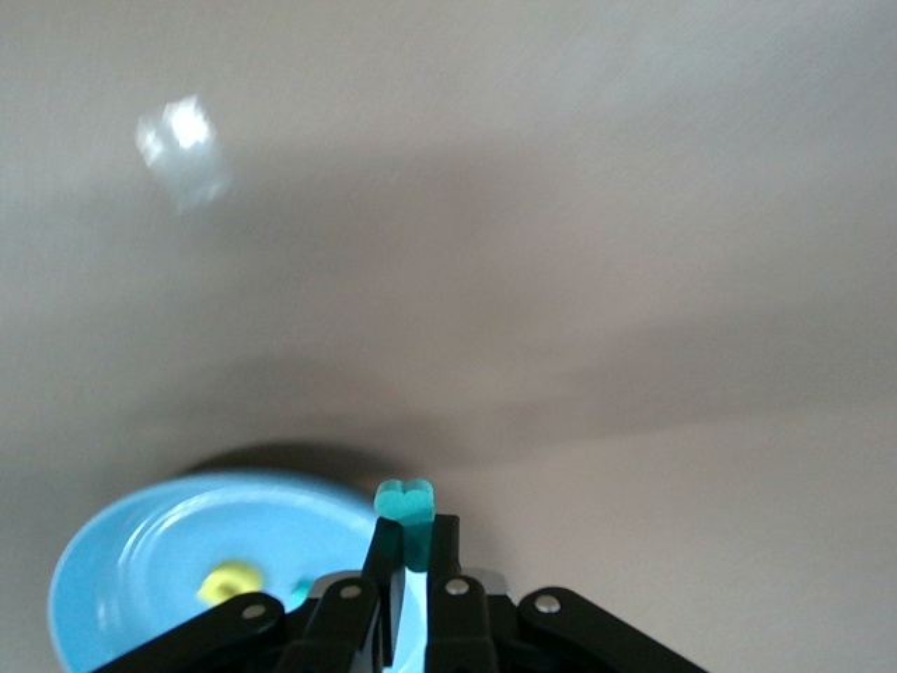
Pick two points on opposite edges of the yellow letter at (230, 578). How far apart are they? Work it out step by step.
Actual span ≈ 2.9 cm
Edges: (198, 590), (257, 570)
Span in pixels = √((257 − 198)² + (590 − 570)²) = 62 px
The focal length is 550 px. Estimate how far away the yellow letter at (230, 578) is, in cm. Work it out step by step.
Distance from the camera = focal length × actual span / span in pixels = 550 × 2.9 / 62 = 25.7 cm
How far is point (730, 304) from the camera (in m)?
0.20
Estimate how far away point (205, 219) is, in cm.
19.9
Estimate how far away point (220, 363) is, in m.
0.22
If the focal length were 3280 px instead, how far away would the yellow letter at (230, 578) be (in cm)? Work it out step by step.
Distance from the camera = focal length × actual span / span in pixels = 3280 × 2.9 / 62 = 153.4 cm
